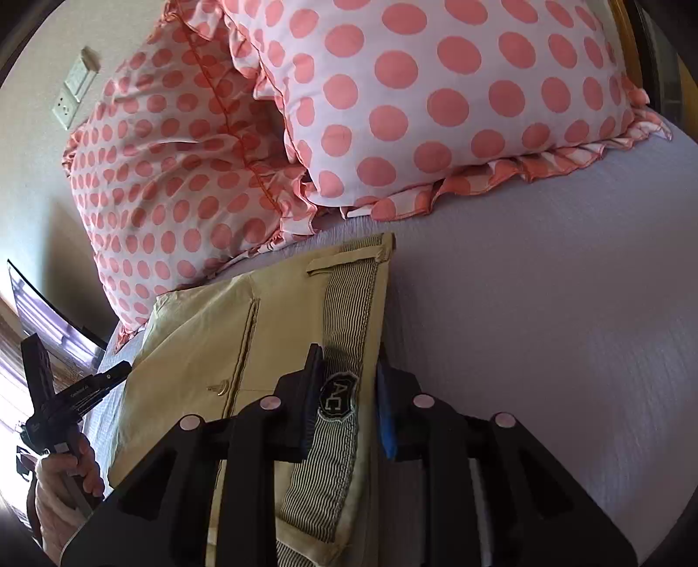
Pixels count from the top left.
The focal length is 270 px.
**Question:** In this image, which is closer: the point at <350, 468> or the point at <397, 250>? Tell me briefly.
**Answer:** The point at <350, 468> sits closer.

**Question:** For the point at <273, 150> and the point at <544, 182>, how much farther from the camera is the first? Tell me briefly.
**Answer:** 0.176 m, approximately.

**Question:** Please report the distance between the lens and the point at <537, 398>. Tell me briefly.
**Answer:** I'd estimate 0.091 m.

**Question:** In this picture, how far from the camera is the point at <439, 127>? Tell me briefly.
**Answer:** Approximately 0.156 m.

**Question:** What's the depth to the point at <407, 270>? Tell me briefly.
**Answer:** 0.175 m, roughly.

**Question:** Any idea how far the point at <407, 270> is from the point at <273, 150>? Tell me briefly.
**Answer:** Looks like 0.278 m.

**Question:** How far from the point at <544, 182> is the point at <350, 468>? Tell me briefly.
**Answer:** Close to 0.226 m.

